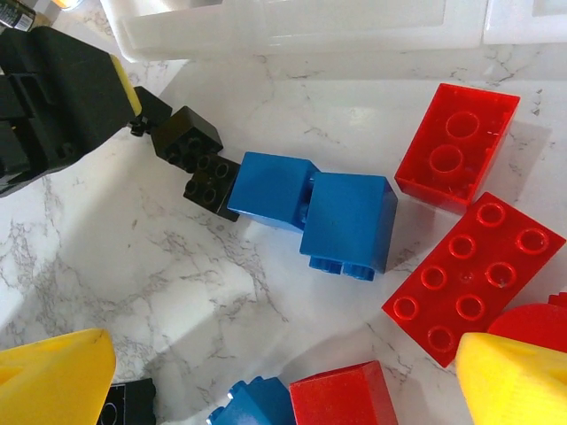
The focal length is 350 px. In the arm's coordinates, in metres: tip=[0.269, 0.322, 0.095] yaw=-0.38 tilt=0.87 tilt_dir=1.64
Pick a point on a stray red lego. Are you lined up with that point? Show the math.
Stray red lego: at (349, 396)
Going straight down, the gripper lands at: (365, 344)
Gap right in the image ~ 0.001 m
Gap up in the image ~ -0.017 m
Image right, in the arm's axes = (cos(yaw), sin(yaw)) = (cos(-0.38), sin(-0.38)) = (0.929, -0.371)
Image up, in the arm's axes = (-sin(yaw), cos(yaw)) = (0.371, 0.929)
Move = gap right * image right + gap up * image up = 0.001 * (0.929, -0.371) + (-0.017) * (0.371, 0.929) = (-0.005, -0.016) m
Target = tip + move = (0.269, 0.322) + (-0.005, -0.016) = (0.264, 0.306) m
Distance to move = sqrt((-0.005)**2 + (-0.016)**2) = 0.017 m
Lined up (within 0.02 m)? 0.017 < 0.02, so yes
